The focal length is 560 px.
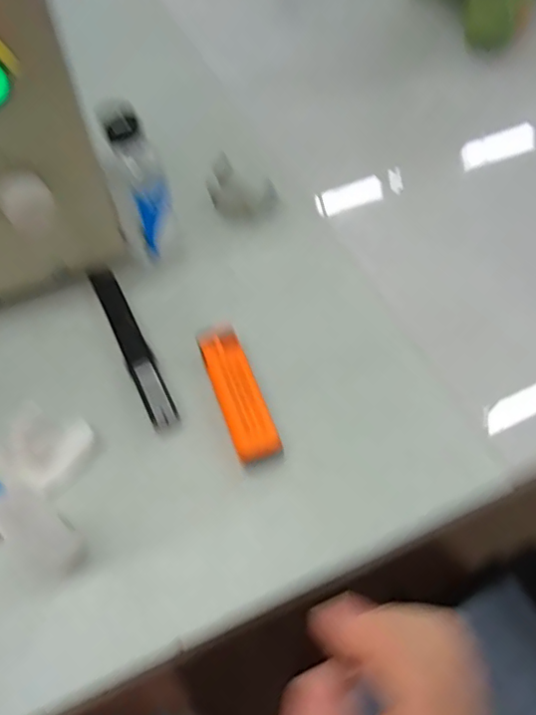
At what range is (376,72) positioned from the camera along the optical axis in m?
0.510

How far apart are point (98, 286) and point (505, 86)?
42.8 centimetres

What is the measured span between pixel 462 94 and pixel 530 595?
73.9 cm

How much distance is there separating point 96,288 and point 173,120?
291mm

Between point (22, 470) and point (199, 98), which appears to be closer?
point (22, 470)

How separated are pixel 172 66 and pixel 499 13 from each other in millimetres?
308

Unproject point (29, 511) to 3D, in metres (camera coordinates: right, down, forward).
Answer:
(-0.118, 0.076, 0.279)

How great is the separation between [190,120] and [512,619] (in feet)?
2.736

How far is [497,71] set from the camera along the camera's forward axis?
0.526m

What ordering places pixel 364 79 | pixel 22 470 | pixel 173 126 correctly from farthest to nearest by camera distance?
pixel 173 126 > pixel 364 79 > pixel 22 470

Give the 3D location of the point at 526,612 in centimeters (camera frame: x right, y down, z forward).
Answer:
(39.5, 39.0, 86.0)

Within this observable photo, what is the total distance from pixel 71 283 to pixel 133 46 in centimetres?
32.9

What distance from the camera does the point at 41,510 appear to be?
0.281m

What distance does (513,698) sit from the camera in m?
0.792

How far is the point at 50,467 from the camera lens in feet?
0.946

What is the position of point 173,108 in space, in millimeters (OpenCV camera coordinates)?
(-95, -253, 570)

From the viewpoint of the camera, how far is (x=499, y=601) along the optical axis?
2.869 feet

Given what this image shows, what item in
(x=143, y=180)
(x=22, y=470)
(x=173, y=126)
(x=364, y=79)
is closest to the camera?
(x=22, y=470)

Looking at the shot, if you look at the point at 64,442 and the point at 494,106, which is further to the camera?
the point at 494,106

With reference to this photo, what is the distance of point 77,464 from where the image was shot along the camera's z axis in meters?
0.293

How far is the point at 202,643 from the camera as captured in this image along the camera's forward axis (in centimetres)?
25.1

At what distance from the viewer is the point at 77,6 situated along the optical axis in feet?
1.802

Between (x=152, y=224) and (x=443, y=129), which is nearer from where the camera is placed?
(x=152, y=224)
